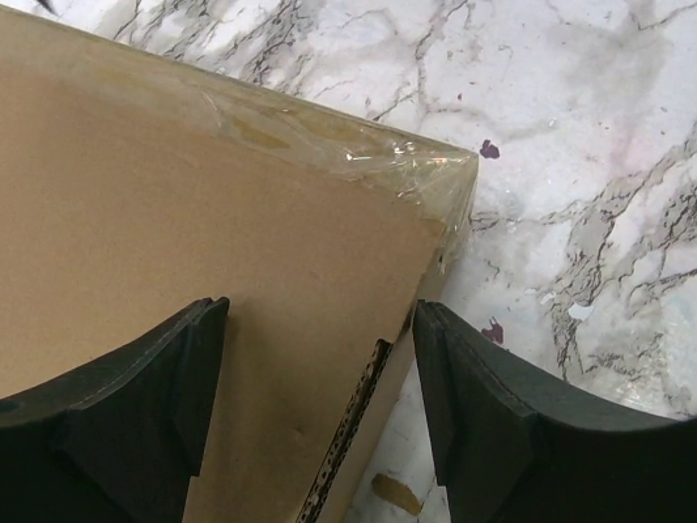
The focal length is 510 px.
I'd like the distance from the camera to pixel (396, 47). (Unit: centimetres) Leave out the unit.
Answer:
24.4
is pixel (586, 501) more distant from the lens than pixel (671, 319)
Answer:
no
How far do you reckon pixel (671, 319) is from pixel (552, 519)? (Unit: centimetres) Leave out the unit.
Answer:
15.9
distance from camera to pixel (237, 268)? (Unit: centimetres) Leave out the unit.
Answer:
15.5
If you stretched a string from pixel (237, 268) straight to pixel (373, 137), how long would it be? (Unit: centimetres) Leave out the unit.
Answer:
5.9
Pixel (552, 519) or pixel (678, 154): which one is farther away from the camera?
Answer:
pixel (678, 154)
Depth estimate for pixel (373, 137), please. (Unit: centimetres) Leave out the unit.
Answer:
16.2
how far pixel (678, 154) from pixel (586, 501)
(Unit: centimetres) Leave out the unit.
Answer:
19.8
